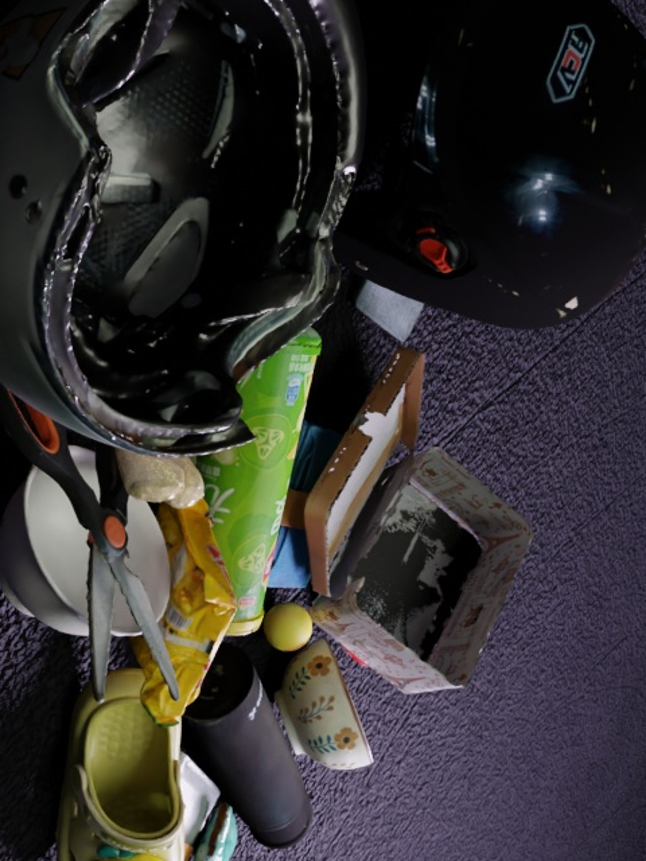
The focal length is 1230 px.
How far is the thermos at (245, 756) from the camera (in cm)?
100.9
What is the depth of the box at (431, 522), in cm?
102.1
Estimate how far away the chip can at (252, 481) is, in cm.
85.7
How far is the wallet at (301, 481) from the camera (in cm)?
97.5
